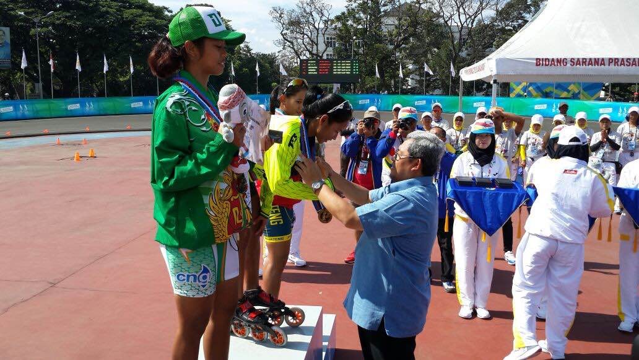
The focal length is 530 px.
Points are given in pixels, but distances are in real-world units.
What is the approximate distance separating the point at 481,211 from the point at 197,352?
2.99 metres

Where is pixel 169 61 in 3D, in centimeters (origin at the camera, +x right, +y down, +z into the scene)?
(-70, -55, 243)

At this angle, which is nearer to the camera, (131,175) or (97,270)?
(97,270)

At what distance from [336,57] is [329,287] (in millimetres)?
52439

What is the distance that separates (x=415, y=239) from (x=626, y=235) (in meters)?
3.06

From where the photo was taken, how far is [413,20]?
172ft

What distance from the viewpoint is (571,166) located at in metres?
3.98

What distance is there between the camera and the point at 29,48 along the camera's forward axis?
43312mm

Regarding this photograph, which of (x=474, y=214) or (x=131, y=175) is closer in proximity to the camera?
(x=474, y=214)

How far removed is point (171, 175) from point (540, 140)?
9.64m

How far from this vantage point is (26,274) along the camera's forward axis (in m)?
5.84

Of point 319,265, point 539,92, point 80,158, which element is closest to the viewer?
point 319,265

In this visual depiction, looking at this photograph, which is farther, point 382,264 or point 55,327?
point 55,327

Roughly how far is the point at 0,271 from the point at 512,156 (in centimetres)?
810

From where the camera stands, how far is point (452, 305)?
530 cm

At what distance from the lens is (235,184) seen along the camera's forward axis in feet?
8.34

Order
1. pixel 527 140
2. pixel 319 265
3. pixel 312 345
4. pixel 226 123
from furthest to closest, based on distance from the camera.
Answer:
pixel 527 140, pixel 319 265, pixel 312 345, pixel 226 123

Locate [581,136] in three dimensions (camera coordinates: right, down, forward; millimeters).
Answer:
(2005, -336, 4016)

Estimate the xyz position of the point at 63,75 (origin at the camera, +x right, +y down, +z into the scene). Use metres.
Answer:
(-21.25, -8.68, 43.59)

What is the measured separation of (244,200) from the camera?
269 cm

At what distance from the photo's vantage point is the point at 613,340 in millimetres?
4582

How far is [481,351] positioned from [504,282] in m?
1.93

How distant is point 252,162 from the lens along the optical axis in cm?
289
